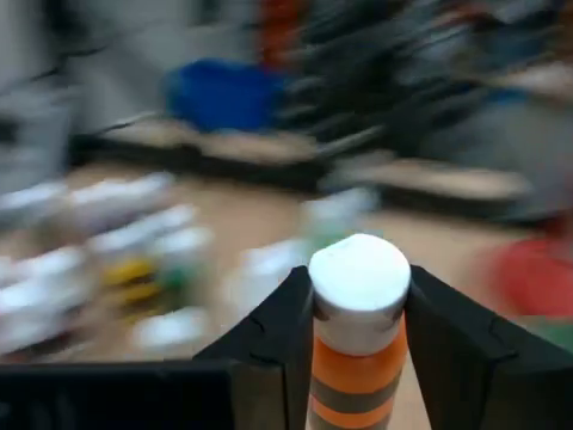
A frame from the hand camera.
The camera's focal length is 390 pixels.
The distance separating the surface at (x=245, y=145) and the small orange paint bottle near (x=358, y=342) is roughly 61.3 cm.
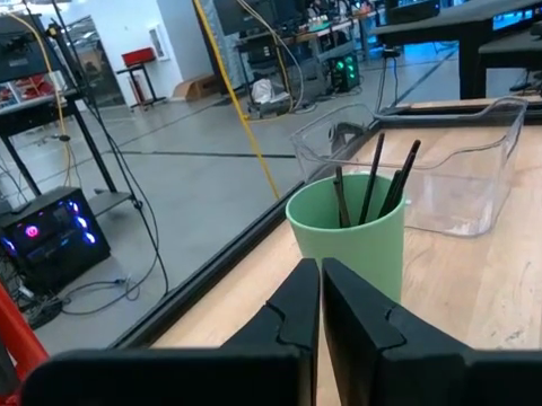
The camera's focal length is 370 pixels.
The distance separating the surface at (x=304, y=108) and the green cup near (x=347, y=235) is roughly 443.1 cm.
